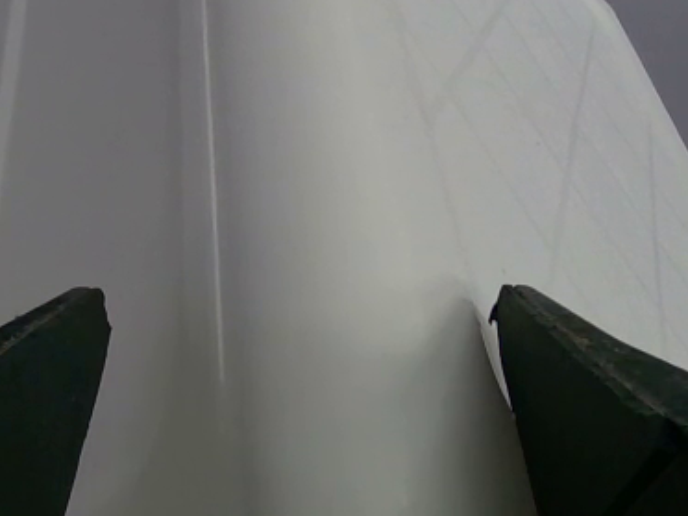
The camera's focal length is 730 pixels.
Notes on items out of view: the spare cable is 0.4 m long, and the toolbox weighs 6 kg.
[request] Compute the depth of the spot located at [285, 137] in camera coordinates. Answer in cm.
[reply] Approximately 15.7 centimeters.
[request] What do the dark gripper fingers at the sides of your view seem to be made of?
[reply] They look like they are made of a dark, matte material such as rubber or plastic.
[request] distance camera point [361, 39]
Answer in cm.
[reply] Point [361, 39] sits about 18.1 centimeters away.
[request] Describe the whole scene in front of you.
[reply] Your two dark gripper fingers reach in from the lower left and lower right. Behind them is a plain, pale grey-white surface that looks rounded, with a thin bright streak on the left and faint lines on the right. The upper right corner is a darker grey.
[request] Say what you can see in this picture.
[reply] A smooth, pale grey surface fills most of the view, with a dark gripper finger at each lower side.
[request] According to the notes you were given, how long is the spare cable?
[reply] 0.4 m
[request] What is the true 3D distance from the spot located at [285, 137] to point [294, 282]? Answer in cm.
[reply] roughly 3.5 centimeters
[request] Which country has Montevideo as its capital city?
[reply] Montevideo is the capital of Uruguay.
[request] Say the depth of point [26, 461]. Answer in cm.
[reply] Estimated at 11.1 centimeters.
